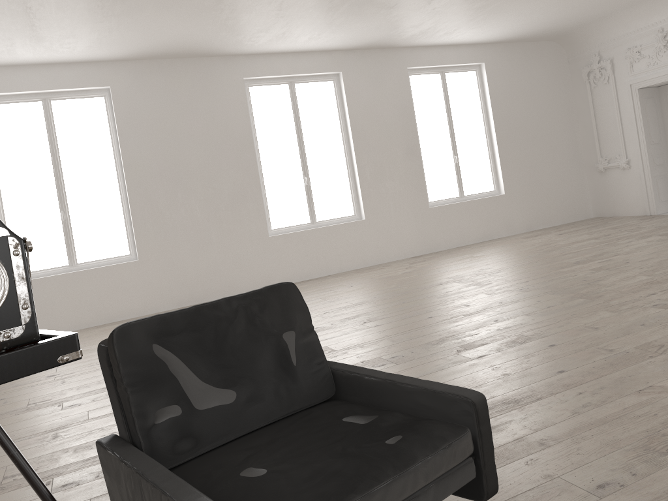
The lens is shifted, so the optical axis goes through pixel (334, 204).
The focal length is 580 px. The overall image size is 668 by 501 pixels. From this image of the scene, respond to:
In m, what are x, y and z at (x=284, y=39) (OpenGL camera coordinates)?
(-0.77, 2.54, -8.89)

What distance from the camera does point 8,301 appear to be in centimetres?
156

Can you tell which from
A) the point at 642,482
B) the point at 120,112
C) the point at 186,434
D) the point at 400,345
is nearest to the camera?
the point at 186,434

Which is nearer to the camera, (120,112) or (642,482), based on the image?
(642,482)

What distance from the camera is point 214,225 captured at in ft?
29.8

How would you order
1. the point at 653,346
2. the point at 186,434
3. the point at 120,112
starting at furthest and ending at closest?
the point at 120,112 > the point at 653,346 > the point at 186,434

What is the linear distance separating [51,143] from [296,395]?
7.47 m

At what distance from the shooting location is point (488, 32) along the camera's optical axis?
10.5 m

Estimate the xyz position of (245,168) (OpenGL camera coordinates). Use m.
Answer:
(-1.43, 0.58, -9.33)

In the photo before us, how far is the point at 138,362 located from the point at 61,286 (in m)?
7.00

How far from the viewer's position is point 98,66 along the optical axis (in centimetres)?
853

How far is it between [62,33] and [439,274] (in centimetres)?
579

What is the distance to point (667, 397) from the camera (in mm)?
2961

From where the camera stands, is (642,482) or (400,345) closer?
(642,482)

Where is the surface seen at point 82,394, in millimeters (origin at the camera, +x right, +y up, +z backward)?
(-2091, -1580, -4796)

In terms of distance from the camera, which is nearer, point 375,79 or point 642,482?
point 642,482

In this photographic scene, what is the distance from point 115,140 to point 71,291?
2300 mm

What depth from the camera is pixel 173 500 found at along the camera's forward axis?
1.47 m

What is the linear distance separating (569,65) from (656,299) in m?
8.57

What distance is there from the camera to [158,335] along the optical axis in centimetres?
205

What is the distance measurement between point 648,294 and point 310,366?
4.01m

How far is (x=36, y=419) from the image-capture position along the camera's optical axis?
14.1 ft

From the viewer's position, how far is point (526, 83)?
11.8m
